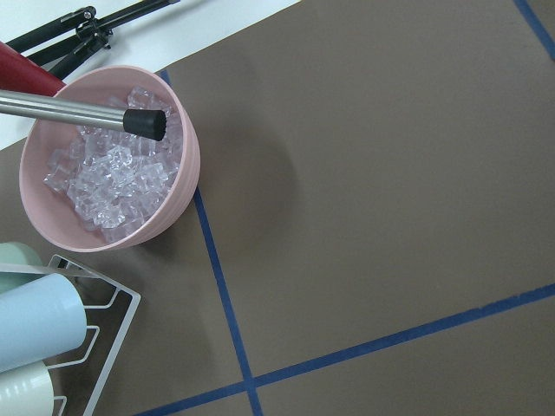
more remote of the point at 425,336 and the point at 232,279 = The point at 232,279.
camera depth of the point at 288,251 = 426 millimetres.
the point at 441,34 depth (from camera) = 429 millimetres.
